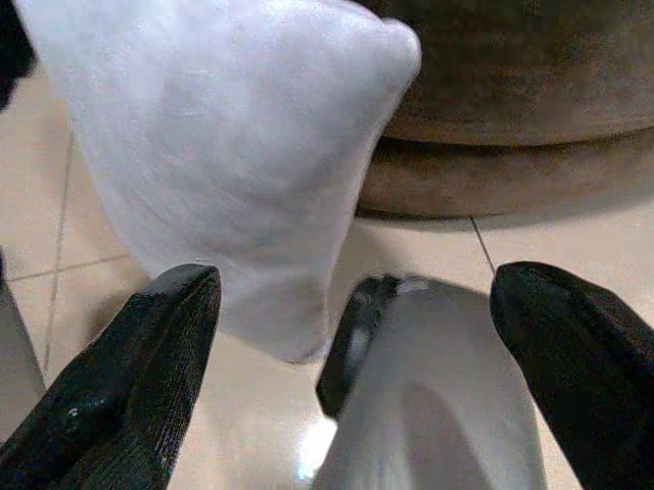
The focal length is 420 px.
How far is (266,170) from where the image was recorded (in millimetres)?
192

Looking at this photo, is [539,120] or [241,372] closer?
[539,120]

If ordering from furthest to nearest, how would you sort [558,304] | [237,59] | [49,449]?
[237,59] → [558,304] → [49,449]

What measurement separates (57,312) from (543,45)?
0.615m

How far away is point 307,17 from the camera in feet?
0.506

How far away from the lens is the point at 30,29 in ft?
0.689

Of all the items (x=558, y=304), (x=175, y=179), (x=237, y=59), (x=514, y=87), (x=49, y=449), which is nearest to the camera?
(x=49, y=449)

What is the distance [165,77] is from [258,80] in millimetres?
46

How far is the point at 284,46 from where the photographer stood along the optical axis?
15.8 cm

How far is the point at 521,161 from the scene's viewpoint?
39.1 cm

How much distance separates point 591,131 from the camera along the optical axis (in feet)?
1.078

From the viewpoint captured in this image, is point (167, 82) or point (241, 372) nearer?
point (167, 82)

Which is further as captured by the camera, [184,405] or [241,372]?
[241,372]

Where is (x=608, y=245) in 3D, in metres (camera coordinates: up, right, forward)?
(-0.003, 0.350, 0.508)

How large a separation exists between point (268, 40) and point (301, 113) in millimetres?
30

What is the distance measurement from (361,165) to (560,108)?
0.187m

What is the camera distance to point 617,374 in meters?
0.063

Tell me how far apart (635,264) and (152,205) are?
1.764ft

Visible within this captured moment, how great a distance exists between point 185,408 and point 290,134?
124 millimetres

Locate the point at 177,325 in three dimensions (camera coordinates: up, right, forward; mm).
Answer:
(-15, -26, 74)

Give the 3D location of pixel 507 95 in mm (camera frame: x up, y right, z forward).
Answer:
(103, 127, 288)

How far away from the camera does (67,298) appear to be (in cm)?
56.1

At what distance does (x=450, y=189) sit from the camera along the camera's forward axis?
437mm
